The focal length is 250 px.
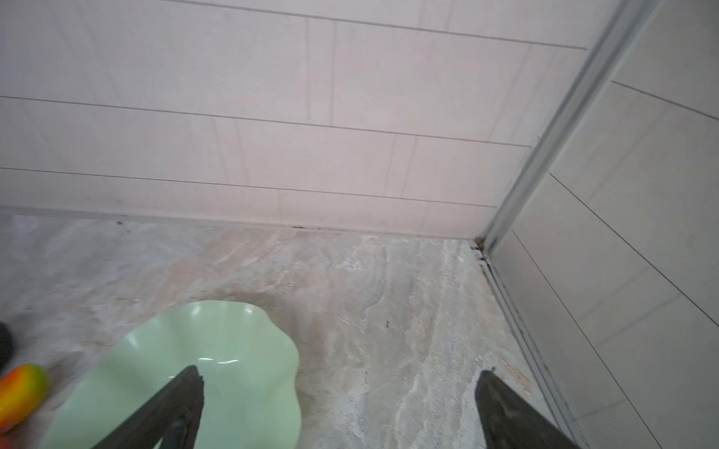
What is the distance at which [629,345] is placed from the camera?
0.996 feet

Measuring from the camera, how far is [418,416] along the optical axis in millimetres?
311

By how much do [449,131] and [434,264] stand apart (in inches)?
8.93

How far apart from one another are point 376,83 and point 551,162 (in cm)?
32.0

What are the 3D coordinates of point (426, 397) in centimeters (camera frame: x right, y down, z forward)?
(9.9, 19.6, 32.6)

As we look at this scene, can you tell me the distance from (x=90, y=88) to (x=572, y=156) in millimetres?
743

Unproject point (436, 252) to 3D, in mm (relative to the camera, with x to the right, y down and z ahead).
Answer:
(176, 32, 511)

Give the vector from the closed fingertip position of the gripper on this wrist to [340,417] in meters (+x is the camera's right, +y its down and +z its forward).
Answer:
(-0.009, 0.154, 0.211)

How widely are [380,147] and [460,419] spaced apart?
1.281 ft

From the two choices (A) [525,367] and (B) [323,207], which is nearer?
(A) [525,367]

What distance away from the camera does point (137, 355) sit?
290 mm

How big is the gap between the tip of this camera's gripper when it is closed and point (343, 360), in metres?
0.280

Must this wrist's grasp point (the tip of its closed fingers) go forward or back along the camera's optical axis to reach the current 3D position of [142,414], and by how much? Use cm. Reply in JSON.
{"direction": "back", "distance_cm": 2.2}

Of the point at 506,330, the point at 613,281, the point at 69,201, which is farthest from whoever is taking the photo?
the point at 69,201

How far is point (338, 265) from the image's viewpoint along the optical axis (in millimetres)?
468

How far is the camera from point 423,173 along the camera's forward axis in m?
0.475

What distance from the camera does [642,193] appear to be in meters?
0.302

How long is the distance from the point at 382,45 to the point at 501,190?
0.336 meters

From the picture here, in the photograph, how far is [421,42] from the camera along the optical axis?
0.353m

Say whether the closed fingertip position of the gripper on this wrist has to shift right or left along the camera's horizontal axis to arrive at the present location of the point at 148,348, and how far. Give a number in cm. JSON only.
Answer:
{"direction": "left", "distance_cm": 23.5}

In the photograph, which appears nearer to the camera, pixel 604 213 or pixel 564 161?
pixel 604 213

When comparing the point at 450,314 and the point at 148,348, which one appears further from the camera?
the point at 450,314

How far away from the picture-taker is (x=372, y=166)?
1.529 ft

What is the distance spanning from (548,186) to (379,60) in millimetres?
343

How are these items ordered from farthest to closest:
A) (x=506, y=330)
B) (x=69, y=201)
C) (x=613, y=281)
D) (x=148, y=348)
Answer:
(x=69, y=201), (x=506, y=330), (x=613, y=281), (x=148, y=348)

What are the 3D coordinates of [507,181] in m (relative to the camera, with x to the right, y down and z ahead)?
(0.303, -0.098, 0.485)

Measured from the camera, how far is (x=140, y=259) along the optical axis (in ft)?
1.448
